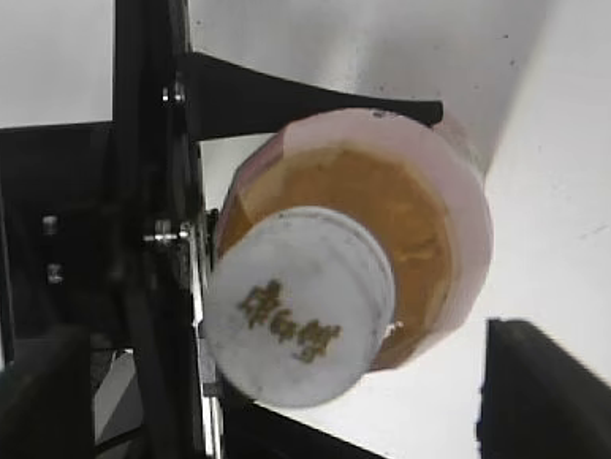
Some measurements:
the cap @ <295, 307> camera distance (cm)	11.2
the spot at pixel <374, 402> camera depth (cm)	35.0
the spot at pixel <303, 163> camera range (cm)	15.4
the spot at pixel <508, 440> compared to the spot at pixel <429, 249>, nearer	spot at pixel <508, 440>
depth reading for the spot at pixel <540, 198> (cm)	31.8
